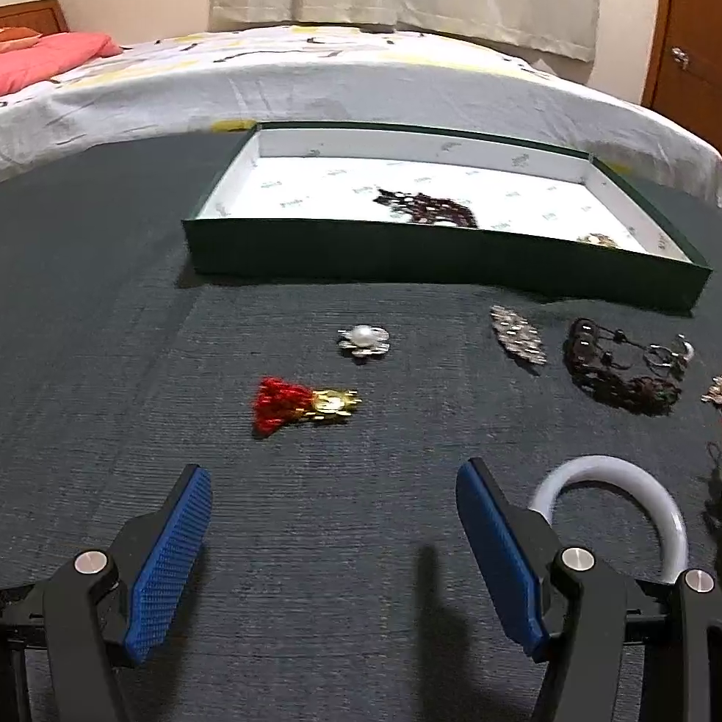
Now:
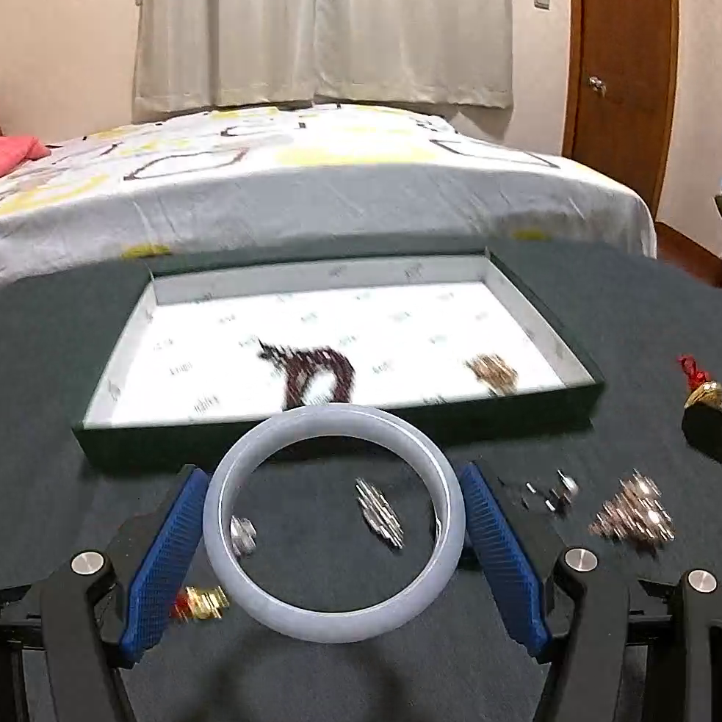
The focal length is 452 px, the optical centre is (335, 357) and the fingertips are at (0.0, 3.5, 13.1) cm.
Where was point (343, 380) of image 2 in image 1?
[467, 226]
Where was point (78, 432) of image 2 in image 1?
[191, 225]
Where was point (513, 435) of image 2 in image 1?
[627, 302]
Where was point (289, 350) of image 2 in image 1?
[409, 196]
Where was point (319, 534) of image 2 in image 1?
[453, 349]
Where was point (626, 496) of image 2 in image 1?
out of view
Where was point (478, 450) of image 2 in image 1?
[599, 305]
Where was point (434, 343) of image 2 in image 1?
[546, 218]
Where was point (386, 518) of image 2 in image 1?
[522, 342]
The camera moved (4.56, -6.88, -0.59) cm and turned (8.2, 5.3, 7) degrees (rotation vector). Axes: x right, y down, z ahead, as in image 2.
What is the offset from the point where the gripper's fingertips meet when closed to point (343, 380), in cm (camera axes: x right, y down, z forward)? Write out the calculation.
In image 1: (467, 226)
Lens distortion: too large to triangulate
Depth ~ 30.3 cm
Right of the camera = (x - centre x) * depth / focal length = (343 - 335) * 30.3 / 452 = 0.5 cm
Down from the camera = (y - centre y) * depth / focal length = (380 - 357) * 30.3 / 452 = 1.5 cm
Offset = (right, down, depth) - fingertips = (0.5, 1.5, 30.3) - (0.0, 3.5, 13.1) = (0.5, -2.0, 17.2) cm
Would the fingertips close on that exact spot? no
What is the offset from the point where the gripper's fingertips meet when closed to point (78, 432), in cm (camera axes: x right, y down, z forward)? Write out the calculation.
In image 1: (191, 225)
Lens distortion: too large to triangulate
Depth ~ 22.7 cm
Right of the camera ~ -14.7 cm
Down from the camera ~ 4.3 cm
Offset = (right, down, depth) - fingertips = (-14.7, 4.3, 22.7) - (0.0, 3.5, 13.1) = (-14.7, 0.8, 9.6) cm
Would the fingertips close on that exact spot? no
